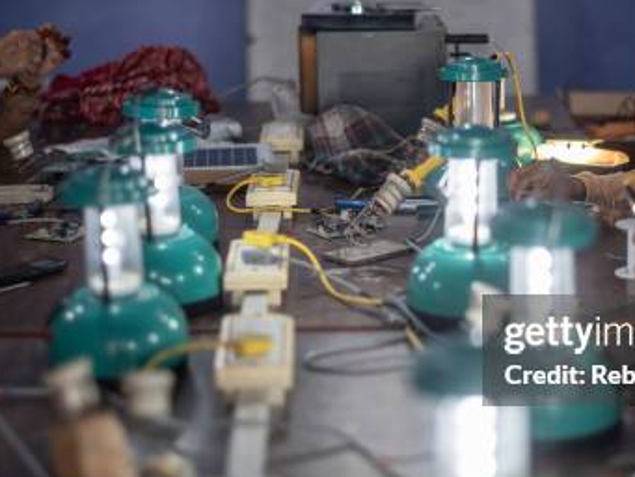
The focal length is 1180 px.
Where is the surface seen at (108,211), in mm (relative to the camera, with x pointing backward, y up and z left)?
(-1535, 35, 268)

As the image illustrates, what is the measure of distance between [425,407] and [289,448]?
0.18 metres

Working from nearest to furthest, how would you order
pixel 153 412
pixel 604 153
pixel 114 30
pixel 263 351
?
pixel 153 412
pixel 263 351
pixel 604 153
pixel 114 30

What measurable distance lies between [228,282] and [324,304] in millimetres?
154

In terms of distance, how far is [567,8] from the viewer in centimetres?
453

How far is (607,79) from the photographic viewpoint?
4.59m

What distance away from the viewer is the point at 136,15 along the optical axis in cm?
458

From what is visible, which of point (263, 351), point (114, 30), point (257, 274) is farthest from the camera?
point (114, 30)

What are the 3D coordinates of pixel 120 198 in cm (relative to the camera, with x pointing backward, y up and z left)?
(-149, 5, 25)

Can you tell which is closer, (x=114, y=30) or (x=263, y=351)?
(x=263, y=351)

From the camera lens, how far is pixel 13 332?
5.69ft

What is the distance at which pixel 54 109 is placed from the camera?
3.54m

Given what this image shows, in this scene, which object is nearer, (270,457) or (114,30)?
(270,457)

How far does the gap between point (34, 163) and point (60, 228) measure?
28.9 inches

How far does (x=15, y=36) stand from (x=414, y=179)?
127 centimetres

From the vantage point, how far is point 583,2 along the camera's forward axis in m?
4.51

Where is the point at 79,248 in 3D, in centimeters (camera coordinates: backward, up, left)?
(-217, -2, 43)

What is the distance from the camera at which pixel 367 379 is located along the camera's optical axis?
1.54 meters

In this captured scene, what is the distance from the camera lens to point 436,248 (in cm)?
171

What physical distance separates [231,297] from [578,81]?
305cm

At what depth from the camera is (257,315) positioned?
1644 mm

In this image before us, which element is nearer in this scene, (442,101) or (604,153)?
(604,153)

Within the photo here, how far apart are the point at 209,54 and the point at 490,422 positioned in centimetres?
364
